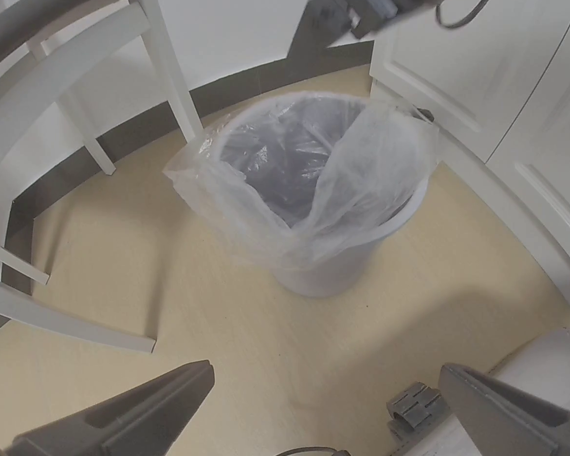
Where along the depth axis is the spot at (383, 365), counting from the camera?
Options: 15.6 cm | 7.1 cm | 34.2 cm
34.2 cm
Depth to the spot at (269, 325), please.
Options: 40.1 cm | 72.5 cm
40.1 cm
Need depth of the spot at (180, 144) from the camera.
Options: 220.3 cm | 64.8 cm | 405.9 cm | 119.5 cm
64.8 cm
